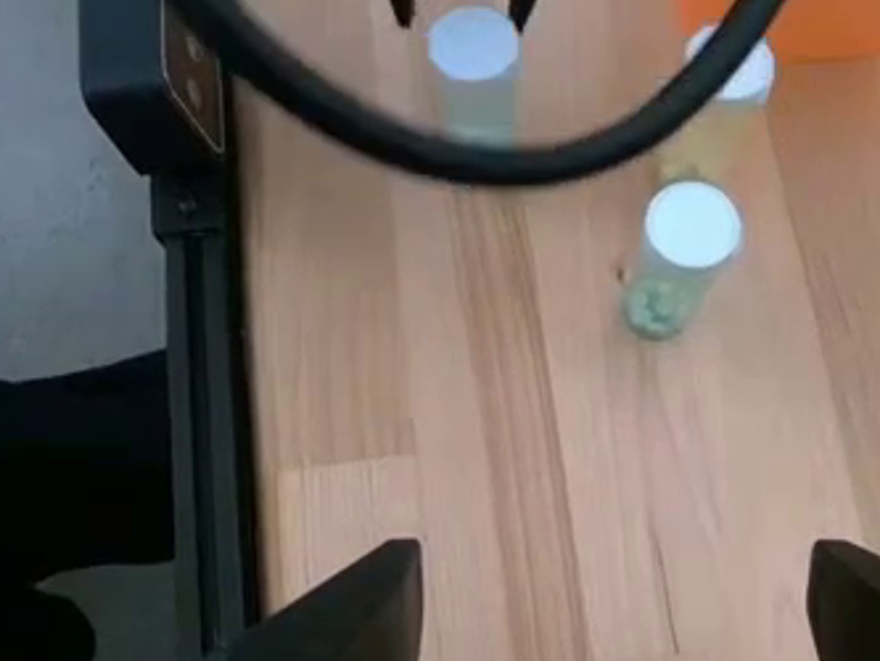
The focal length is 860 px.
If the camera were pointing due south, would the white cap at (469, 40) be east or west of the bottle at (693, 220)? east
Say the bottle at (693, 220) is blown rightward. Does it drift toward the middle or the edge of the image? the edge
